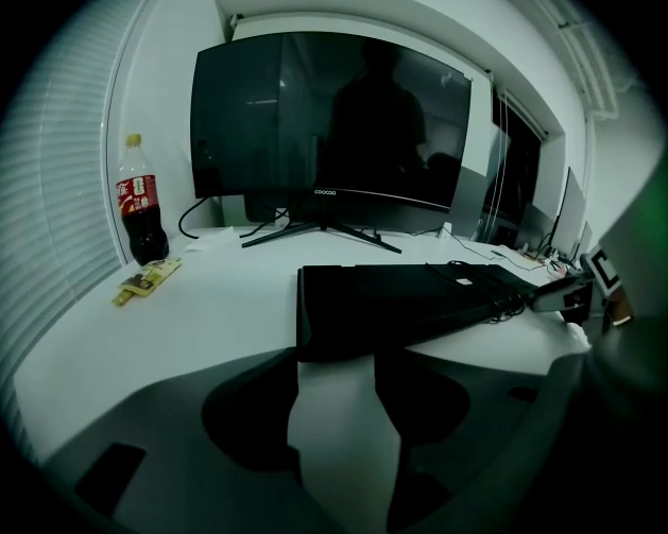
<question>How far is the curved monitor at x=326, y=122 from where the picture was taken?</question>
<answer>24.2 centimetres</answer>
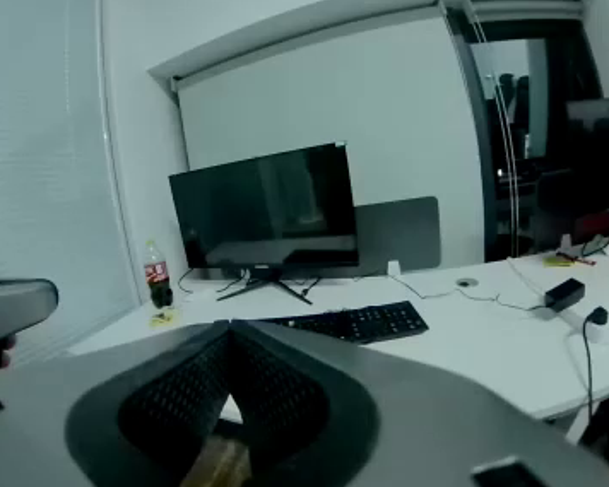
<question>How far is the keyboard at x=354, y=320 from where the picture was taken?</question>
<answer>65.4 centimetres</answer>
